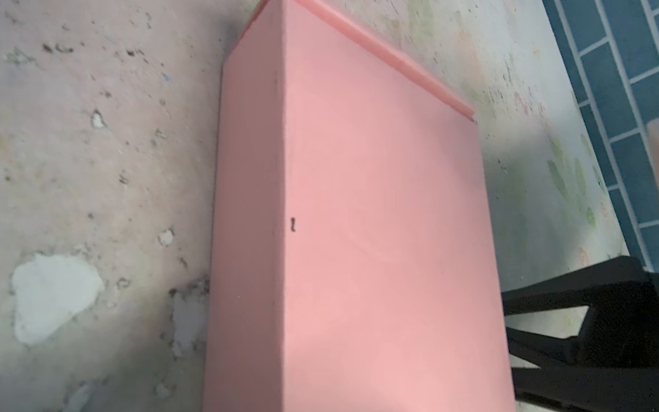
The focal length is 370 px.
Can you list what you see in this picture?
I see a pink box-like object, a worn pale surface with chipped patches, a blue brick or tile pattern with light lines, and a black gripper.

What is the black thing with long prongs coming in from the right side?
It looks like the robot's gripper, with its dark fingers reaching in from the edge.

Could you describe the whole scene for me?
A plain pink box-like object with a raised edge at one end fills the middle of the view, resting against a pale, mottled surface with chipped white patches. Black gripper fingers come in from the lower right, and a blue brick or tile pattern shows in the upper right corner.

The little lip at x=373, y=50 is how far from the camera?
Maybe 0.13 m.

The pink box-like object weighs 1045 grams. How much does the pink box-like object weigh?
1045 grams

